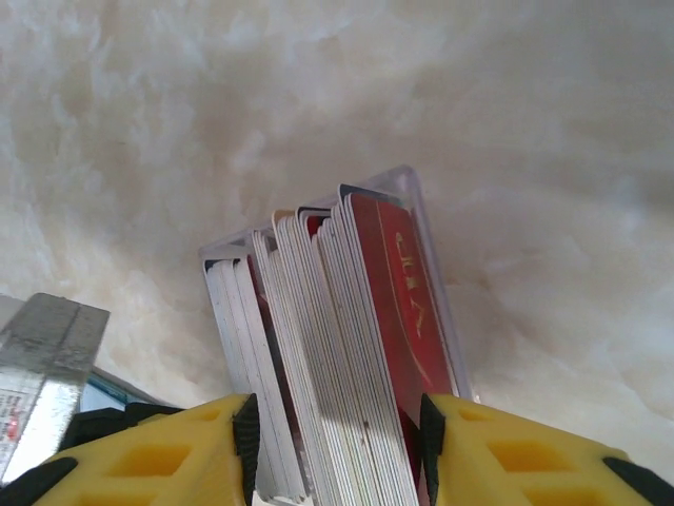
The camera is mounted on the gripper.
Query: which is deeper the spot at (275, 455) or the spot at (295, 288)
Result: spot at (275, 455)
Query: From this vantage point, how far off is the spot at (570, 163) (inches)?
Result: 5.4
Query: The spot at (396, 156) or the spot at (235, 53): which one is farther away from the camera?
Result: spot at (235, 53)
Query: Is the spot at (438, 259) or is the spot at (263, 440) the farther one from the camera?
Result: spot at (438, 259)
